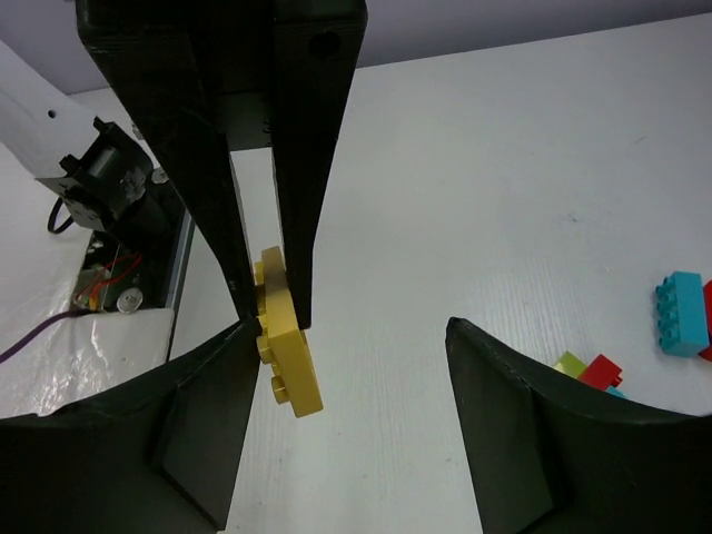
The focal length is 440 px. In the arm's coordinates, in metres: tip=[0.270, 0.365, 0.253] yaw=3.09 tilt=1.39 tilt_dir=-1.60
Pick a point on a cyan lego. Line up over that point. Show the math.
Cyan lego: at (683, 336)
Where the gripper would land: (393, 443)
Offset right in the image ≈ 0.229 m
Offset up in the image ≈ 0.067 m
Image right, in the arm's axes = (cos(yaw), sin(yaw)) = (cos(3.09), sin(3.09)) = (-0.999, 0.052)
Image up, in the arm's axes = (-sin(yaw), cos(yaw)) = (-0.052, -0.999)
Move = offset right × image right + offset up × image up = 0.229 × (-0.999, 0.052) + 0.067 × (-0.052, -0.999) = (-0.232, -0.055) m
Goal = tip + move = (0.270, 0.365) + (-0.232, -0.055) = (0.038, 0.310) m
Length of the move = √((-0.232)² + (-0.055)²) = 0.238 m
Lined up to begin with (within 0.02 m)? 0.238 ≥ 0.02, so no
